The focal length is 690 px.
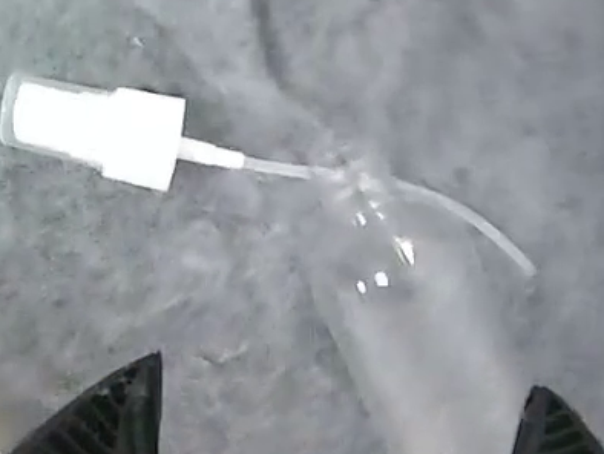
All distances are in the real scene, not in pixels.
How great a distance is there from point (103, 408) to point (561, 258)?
148 millimetres

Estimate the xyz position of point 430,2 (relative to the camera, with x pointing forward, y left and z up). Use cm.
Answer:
(18.6, -3.2, 5.7)

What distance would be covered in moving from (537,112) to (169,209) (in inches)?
4.09

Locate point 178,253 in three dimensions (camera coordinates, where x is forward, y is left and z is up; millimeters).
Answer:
(195, 35, -8)

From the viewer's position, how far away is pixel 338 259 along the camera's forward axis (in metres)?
0.202

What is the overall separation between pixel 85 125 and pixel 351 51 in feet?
0.235

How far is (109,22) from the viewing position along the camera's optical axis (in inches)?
6.95

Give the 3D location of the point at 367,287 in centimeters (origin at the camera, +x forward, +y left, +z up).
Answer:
(20.5, -1.9, -1.8)

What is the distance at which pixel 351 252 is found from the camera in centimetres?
20.1

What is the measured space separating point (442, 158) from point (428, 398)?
0.247ft

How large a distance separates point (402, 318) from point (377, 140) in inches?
2.13

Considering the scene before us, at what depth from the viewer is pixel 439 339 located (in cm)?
21.2

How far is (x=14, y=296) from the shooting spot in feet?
0.631

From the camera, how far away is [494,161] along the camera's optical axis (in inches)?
7.85

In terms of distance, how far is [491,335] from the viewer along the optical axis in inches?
8.43

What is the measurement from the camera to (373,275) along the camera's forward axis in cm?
20.4

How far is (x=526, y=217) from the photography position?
20.5cm
